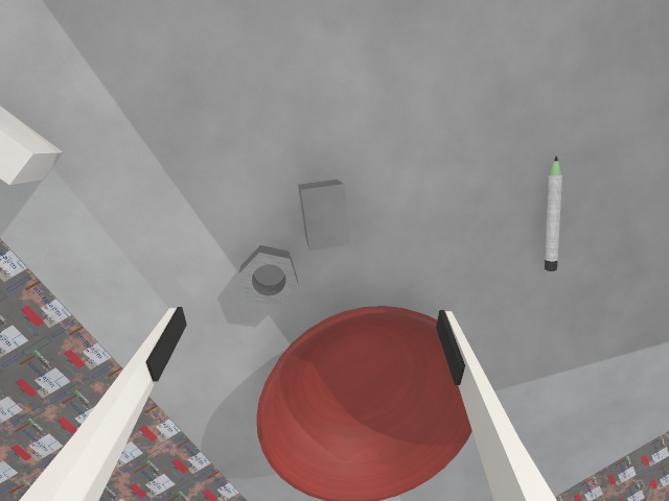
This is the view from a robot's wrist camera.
**Question:** Tell me the distance from the viewpoint to the pen at pixel 553,217. Answer in cm. Format: JSON
**Answer:** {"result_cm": 30.5}

**Question:** Taking depth into account, what's the distance between the nut at pixel 263,290 and the bowl at pixel 362,406? Answer in cm. Format: JSON
**Answer:** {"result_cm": 14.6}

**Question:** Of the bowl at pixel 362,406 and the nut at pixel 263,290, which one is farther from the camera? Format: JSON
**Answer:** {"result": "bowl"}

